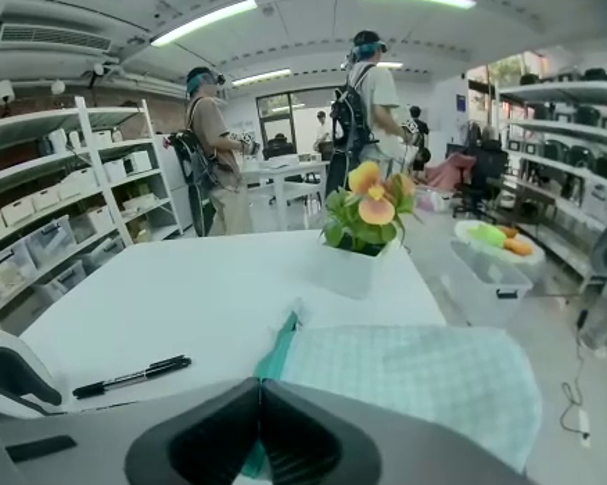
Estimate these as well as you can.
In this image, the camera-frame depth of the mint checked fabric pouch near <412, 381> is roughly 5.8 inches.
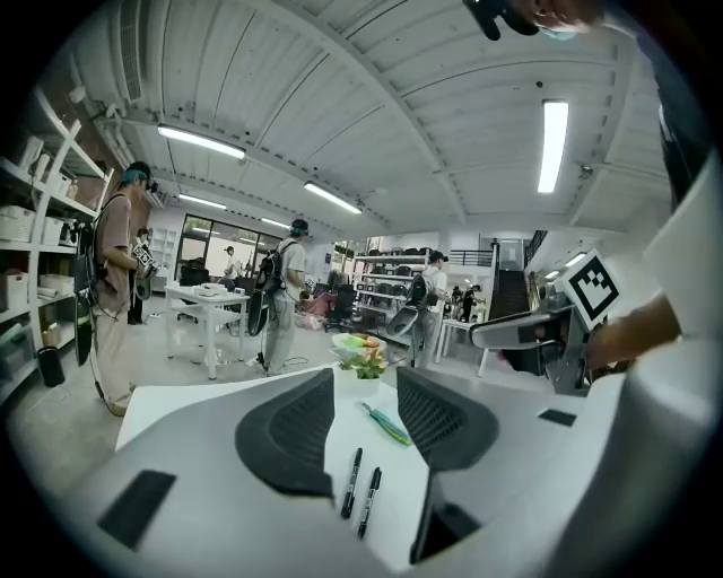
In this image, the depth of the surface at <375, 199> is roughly 125.6 inches.
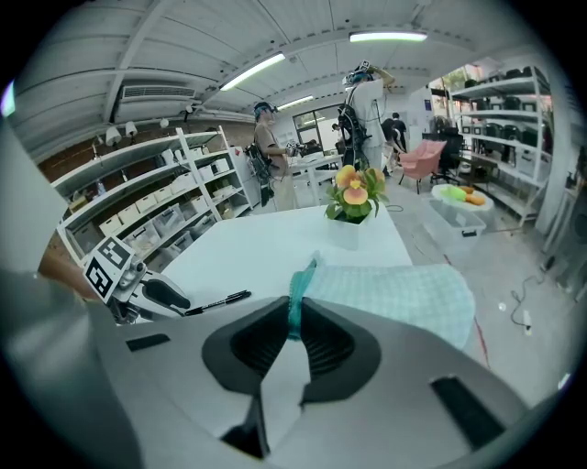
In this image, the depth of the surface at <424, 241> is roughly 43.2 inches.
